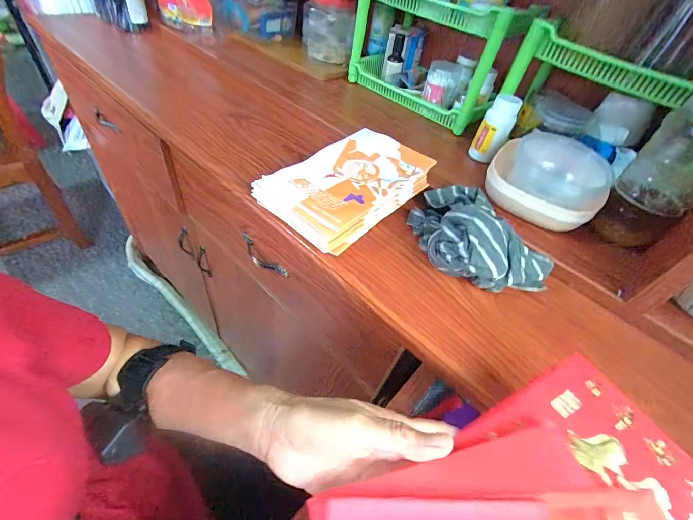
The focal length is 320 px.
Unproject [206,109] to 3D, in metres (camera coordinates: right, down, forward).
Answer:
(-0.249, -0.267, 0.572)

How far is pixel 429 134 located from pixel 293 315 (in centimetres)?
39.6

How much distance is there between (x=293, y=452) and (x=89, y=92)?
80.3 centimetres

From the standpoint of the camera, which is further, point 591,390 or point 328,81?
point 328,81

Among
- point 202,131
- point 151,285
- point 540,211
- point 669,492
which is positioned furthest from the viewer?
point 151,285

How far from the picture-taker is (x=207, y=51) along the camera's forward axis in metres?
0.66

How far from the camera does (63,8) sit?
755 mm

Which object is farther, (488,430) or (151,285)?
(151,285)

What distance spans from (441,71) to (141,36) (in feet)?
2.10

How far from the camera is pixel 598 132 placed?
490 millimetres

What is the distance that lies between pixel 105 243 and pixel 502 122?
1.31m

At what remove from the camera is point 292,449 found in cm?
22.0

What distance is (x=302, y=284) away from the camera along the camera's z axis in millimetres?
454

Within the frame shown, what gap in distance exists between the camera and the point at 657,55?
0.41 m

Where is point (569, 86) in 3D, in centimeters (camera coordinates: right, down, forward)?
(35.0, -27.2, 50.8)

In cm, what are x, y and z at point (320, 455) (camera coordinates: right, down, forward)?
(-1.7, 12.9, 21.3)

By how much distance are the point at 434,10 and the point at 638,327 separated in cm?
53.2

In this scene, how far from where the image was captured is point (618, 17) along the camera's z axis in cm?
47.1

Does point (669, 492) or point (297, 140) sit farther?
point (297, 140)

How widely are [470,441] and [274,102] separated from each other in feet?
1.92

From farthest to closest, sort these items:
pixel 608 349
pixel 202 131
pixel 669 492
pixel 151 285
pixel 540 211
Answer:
1. pixel 151 285
2. pixel 202 131
3. pixel 540 211
4. pixel 608 349
5. pixel 669 492

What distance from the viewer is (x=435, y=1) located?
493 mm

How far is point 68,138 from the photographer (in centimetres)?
85.9
